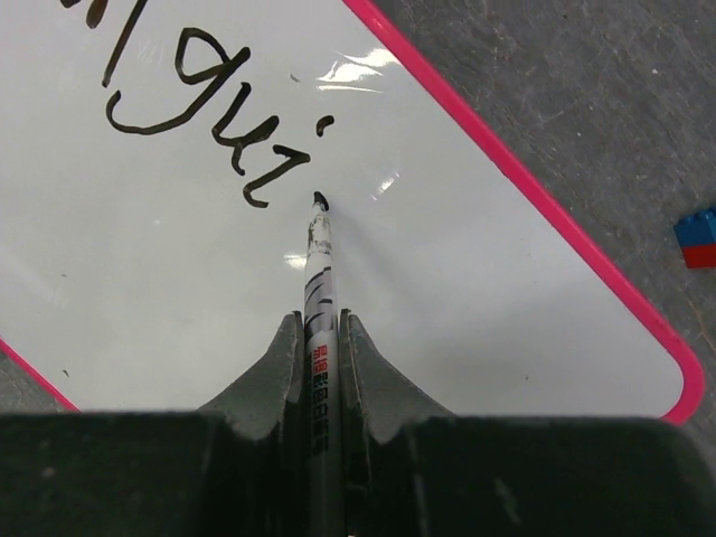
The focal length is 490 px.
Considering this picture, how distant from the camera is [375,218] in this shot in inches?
6.92

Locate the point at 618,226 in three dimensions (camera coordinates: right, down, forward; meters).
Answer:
(0.215, -0.035, 0.412)

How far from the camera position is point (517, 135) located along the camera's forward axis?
0.395 m

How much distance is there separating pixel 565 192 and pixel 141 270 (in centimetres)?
33.2

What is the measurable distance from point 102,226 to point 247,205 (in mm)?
77

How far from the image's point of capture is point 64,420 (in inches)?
1.33

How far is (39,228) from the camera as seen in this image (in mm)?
226

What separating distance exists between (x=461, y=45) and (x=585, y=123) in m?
0.123

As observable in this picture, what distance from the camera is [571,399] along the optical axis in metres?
0.190

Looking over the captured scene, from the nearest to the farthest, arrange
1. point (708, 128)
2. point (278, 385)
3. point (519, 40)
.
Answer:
point (278, 385), point (519, 40), point (708, 128)

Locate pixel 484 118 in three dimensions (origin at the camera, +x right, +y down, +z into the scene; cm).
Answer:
(10.0, -12.0, 38.9)

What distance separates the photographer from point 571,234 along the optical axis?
0.544 feet

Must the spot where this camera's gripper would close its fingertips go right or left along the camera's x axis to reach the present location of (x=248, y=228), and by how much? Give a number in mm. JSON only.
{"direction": "left", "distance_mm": 33}

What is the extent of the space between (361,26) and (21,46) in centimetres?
14.3

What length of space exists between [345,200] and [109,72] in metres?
0.106

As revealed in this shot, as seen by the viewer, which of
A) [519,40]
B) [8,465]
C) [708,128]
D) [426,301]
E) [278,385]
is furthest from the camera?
[708,128]

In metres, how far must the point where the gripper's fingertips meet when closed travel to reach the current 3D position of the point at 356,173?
0.056

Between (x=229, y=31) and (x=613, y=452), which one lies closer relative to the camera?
(x=613, y=452)

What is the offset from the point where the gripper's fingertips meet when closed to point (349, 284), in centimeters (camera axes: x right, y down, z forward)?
(0.7, -1.1, 3.9)

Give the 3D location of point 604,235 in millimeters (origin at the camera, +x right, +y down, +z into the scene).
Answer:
(203, -27, 409)

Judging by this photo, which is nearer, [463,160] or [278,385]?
[278,385]

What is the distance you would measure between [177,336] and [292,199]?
0.096 metres

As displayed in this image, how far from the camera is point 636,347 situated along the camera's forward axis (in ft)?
0.583

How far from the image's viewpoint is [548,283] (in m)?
0.173

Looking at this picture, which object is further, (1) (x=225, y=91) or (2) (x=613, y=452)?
(1) (x=225, y=91)

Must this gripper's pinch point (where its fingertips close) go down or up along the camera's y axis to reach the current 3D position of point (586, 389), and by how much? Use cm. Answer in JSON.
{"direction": "down", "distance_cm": 2.9}

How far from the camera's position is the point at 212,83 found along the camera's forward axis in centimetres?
17.3
